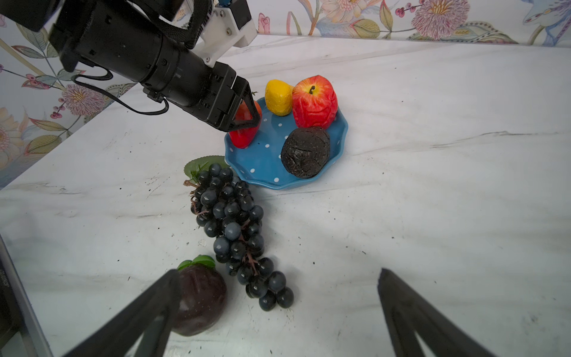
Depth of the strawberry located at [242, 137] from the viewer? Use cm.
31.4
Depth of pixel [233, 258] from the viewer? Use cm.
21.5
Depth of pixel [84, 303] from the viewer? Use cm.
25.8
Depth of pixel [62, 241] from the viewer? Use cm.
32.3
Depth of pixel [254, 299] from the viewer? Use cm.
22.2
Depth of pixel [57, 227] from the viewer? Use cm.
34.3
